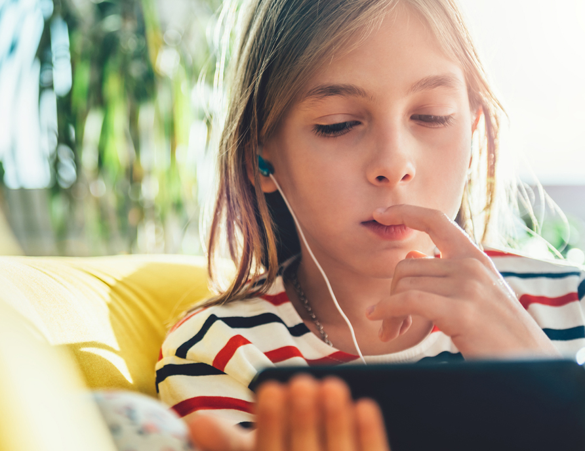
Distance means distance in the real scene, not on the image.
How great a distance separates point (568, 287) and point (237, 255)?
52 centimetres

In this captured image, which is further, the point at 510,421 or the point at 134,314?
the point at 134,314

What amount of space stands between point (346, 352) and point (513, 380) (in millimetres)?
469

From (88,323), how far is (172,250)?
123cm

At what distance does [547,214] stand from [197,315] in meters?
1.71

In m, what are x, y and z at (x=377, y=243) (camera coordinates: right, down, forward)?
(0.10, 0.02, 0.62)

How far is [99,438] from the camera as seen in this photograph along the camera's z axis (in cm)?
29

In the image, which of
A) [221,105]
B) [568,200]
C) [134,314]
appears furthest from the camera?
[568,200]

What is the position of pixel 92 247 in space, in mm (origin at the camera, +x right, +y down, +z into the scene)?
(-697, 76, 1797)

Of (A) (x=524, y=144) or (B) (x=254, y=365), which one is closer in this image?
(B) (x=254, y=365)

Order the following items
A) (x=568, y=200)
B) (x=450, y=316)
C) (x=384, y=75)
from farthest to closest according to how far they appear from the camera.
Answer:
1. (x=568, y=200)
2. (x=384, y=75)
3. (x=450, y=316)

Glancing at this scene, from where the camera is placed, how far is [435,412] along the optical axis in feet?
0.82

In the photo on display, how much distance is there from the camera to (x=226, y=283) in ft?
2.86

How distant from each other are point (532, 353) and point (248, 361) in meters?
0.32

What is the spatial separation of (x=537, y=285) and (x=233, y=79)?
558mm

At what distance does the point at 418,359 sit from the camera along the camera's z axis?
2.24ft

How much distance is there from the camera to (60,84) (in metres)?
1.58

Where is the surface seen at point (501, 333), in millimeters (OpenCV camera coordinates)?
(192, 99, 468)

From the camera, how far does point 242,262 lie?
2.70 ft

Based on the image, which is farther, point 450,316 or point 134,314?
point 134,314

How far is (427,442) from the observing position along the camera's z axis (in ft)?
0.82

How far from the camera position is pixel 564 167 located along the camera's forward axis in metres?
2.00

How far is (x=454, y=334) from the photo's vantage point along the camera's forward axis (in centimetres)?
47
